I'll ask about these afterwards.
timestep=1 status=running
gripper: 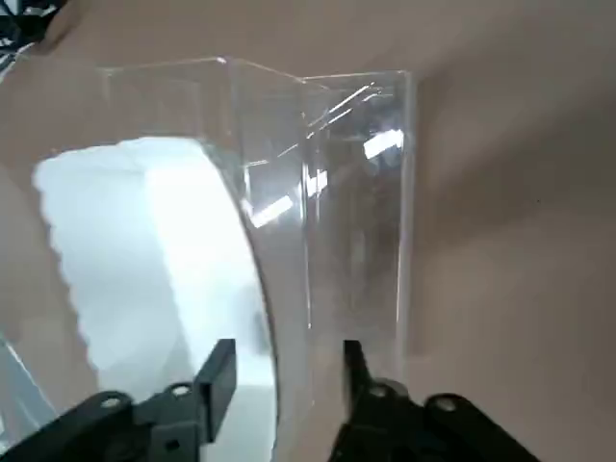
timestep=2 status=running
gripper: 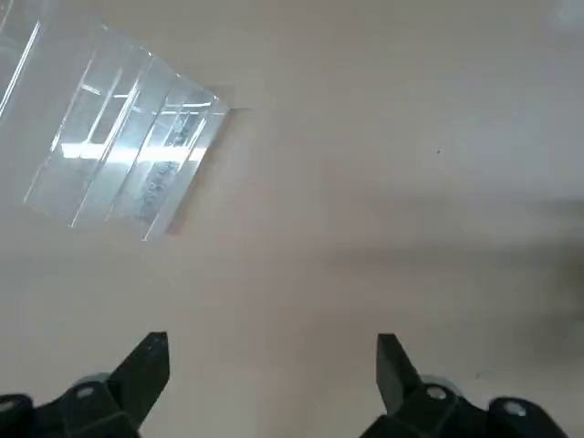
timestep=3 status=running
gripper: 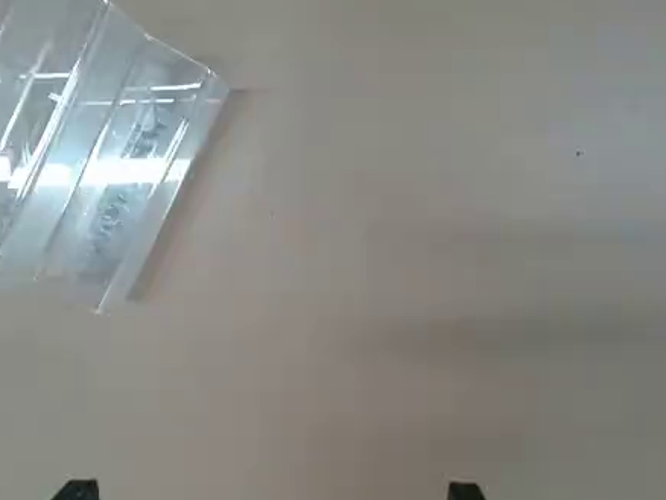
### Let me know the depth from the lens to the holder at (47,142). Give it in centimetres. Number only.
50.8

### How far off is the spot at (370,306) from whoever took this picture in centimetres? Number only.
59.1

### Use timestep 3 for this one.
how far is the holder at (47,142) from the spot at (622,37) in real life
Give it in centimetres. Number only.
53.0

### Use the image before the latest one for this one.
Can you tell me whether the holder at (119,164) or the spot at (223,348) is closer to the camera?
holder at (119,164)

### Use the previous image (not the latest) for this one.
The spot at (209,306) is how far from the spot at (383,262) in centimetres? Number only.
30.4

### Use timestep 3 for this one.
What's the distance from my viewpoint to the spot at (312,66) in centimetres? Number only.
57.4

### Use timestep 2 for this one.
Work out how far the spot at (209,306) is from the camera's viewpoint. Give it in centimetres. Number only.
60.7

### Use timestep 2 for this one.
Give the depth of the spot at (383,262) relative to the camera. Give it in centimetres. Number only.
58.9

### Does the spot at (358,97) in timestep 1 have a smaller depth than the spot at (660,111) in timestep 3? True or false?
True

